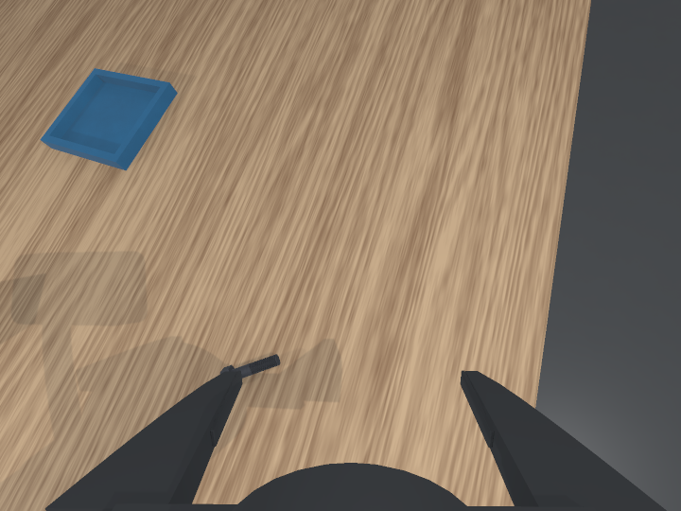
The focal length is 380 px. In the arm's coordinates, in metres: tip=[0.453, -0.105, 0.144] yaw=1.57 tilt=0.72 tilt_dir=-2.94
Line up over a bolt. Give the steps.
Bolt: at (255, 366)
Going straight down, the gripper lands at: (378, 392)
Gap right in the image ≈ -0.080 m
Gap up in the image ≈ 0.016 m
Image right, in the arm's axes = (cos(yaw), sin(yaw)) = (cos(1.57), sin(1.57)) = (0.001, 1.000)
Image up, in the arm's axes = (-sin(yaw), cos(yaw)) = (-1.000, 0.001)
Move = gap right * image right + gap up * image up = -0.080 * (0.001, 1.000) + 0.016 * (-1.000, 0.001) = (-0.016, -0.080) m
Target = tip + move = (0.453, -0.105) + (-0.016, -0.080) = (0.437, -0.185) m
Distance to move = sqrt((-0.016)^2 + (-0.080)^2) = 0.082 m
Lined up already (within 0.02 m)? 0.082 >= 0.02, so no
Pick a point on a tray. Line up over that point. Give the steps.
Tray: at (110, 117)
Going straight down, the gripper lands at: (378, 392)
Gap right in the image ≈ -0.264 m
Gap up in the image ≈ 0.264 m
Image right, in the arm's axes = (cos(yaw), sin(yaw)) = (cos(1.57), sin(1.57)) = (0.001, 1.000)
Image up, in the arm's axes = (-sin(yaw), cos(yaw)) = (-1.000, 0.001)
Move = gap right * image right + gap up * image up = -0.264 * (0.001, 1.000) + 0.264 * (-1.000, 0.001) = (-0.264, -0.264) m
Target = tip + move = (0.453, -0.105) + (-0.264, -0.264) = (0.189, -0.369) m
Distance to move = sqrt((-0.264)^2 + (-0.264)^2) = 0.373 m
Lined up already (within 0.02 m)? 0.373 >= 0.02, so no
